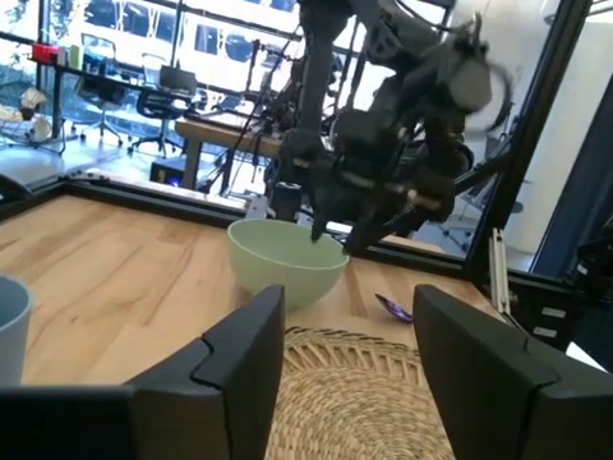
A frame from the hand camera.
What depth would a depth sensor at the camera report for pixel (x=26, y=104)? No need to be exact.

about 418 cm

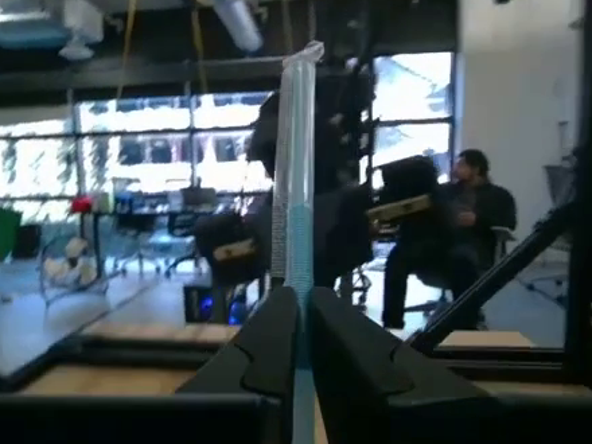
What depth would a depth sensor at the camera report for pixel (x=347, y=354)? No need to be exact.

about 7 cm

